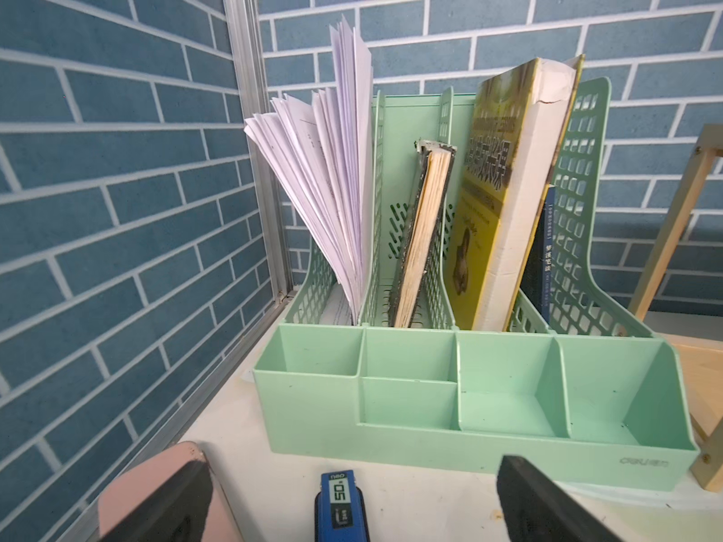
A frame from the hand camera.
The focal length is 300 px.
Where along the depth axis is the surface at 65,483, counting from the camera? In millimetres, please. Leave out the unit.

252

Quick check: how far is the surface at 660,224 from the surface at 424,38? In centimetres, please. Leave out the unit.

40.7

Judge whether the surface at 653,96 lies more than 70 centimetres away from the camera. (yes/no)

no

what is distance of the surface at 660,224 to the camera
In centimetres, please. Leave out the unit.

44.3

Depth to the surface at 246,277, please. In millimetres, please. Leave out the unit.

511

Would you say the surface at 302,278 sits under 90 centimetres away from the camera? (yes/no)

yes

